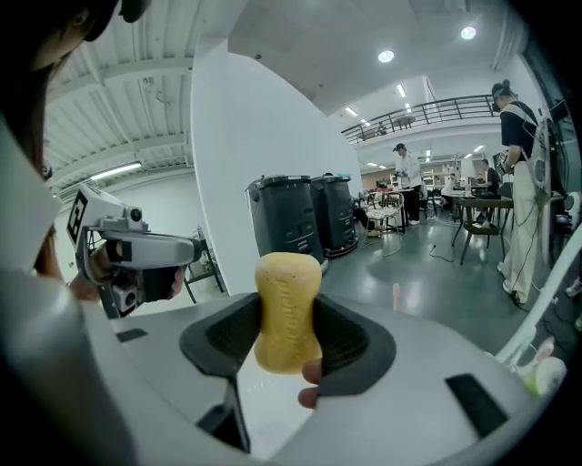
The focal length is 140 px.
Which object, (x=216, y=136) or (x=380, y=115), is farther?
(x=380, y=115)

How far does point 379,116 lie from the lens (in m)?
3.83

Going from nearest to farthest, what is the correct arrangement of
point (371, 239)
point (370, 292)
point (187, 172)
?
1. point (370, 292)
2. point (371, 239)
3. point (187, 172)

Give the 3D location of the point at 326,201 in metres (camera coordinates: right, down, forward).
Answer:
(0.457, -0.336, 1.625)

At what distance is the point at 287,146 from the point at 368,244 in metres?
1.88

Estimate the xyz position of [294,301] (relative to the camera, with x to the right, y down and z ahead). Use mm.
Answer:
(3, 48, 83)

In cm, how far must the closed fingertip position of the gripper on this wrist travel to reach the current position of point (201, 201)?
74.0

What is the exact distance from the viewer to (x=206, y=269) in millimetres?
1908

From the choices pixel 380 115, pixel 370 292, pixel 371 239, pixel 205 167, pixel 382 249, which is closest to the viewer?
pixel 205 167

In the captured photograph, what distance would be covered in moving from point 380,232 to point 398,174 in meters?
1.22

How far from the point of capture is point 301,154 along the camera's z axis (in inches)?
78.98

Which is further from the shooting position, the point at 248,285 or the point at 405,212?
the point at 405,212

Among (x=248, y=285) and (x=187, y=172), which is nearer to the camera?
(x=248, y=285)

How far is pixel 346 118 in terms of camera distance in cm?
496.6

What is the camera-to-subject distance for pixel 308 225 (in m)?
1.26

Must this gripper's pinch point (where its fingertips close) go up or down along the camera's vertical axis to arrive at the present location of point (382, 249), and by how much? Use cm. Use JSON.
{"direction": "down", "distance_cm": 22.9}

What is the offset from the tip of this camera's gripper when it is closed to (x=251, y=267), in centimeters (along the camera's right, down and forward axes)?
(-22.7, 18.1, 70.3)

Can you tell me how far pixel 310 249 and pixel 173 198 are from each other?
145.30 inches

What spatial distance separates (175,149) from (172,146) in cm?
13.0

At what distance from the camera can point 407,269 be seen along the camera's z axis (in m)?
1.12

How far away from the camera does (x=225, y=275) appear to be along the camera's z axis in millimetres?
718

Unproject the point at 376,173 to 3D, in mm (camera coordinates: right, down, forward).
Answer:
(4232, -2697, 5722)

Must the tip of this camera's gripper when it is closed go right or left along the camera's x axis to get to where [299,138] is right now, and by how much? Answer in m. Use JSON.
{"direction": "right", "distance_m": 0.170}

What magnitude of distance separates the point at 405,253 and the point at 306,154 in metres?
2.04

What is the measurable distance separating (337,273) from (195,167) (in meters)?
1.50

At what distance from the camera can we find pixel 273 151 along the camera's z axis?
1677mm

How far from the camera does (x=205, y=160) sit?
605mm
